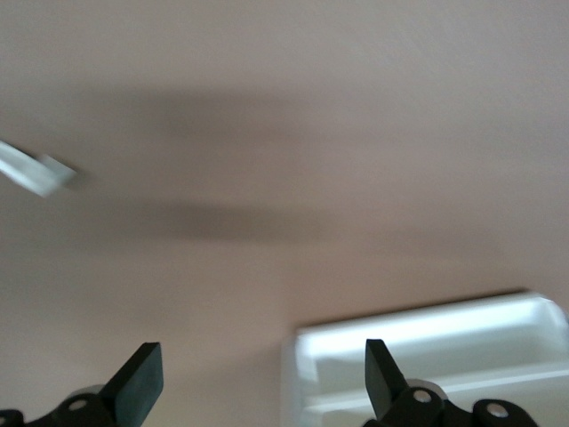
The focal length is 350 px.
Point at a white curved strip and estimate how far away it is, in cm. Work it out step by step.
Position in the image: (36, 173)
Opposite edges: (23, 187), (38, 156)
Size in the image = √((38 - 23)² + (187 - 156)²) = 34 px
Physical size ≈ 3.0 cm
Distance = focal length × physical size / size in the image = 350 × 3.0 / 34 = 30.9 cm
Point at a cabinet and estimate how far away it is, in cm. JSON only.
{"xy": [426, 356], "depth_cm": 36.0}
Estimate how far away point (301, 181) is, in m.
0.309
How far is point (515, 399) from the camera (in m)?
0.287
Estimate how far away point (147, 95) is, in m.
0.277
